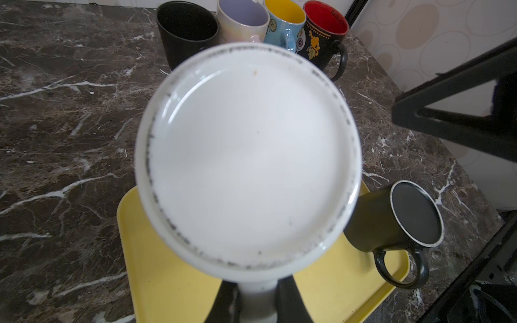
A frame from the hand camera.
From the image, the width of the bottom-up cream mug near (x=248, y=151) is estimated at 7.5cm.
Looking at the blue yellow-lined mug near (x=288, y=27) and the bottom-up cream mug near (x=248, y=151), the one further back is the blue yellow-lined mug.
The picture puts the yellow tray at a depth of 26.4cm.
